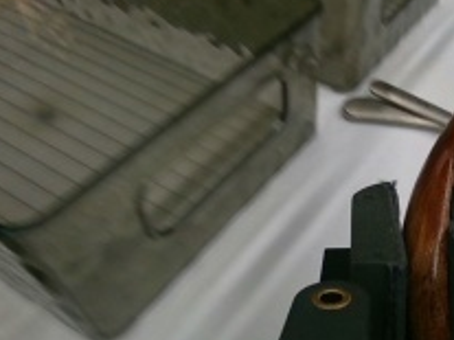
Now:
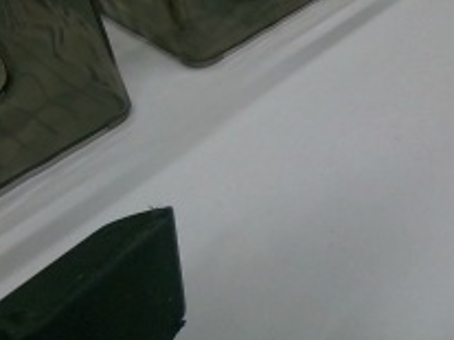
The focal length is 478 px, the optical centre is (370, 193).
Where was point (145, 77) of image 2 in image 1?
out of view
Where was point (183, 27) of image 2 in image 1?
[80, 322]
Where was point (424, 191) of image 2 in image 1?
out of view
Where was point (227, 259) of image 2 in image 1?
out of view
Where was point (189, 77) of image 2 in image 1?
out of view
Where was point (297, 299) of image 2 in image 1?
out of view
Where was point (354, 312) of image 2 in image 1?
out of view
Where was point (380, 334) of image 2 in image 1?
out of view
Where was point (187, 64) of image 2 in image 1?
out of view
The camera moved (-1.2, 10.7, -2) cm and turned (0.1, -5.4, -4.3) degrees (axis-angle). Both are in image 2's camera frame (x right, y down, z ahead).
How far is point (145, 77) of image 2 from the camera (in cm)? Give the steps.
In image 1: out of view, so can't triangulate
Depth ~ 20.4 cm
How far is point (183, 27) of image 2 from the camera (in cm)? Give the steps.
In image 1: (80, 322)
Lens distortion: small
Without the rotation = (80, 322) rotated by (-0.1, 5.4, 4.3) degrees = (130, 297)
Parallax in y = 297 - 27 = 270 px
Pixels from centre = 297 - 193 = 104 px
Depth = (focal length * move down - pixels from centre * move ahead) / parallax = (478 * 10.7 - 104 * (-2)) / 270 = (5114.6 - (-208)) / 270 = 5322.6 / 270 = 19.7 cm
